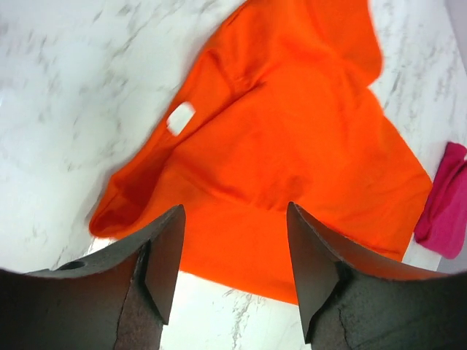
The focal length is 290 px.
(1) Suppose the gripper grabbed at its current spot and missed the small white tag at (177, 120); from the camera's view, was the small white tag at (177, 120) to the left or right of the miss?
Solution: left
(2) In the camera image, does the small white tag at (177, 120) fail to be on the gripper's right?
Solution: yes
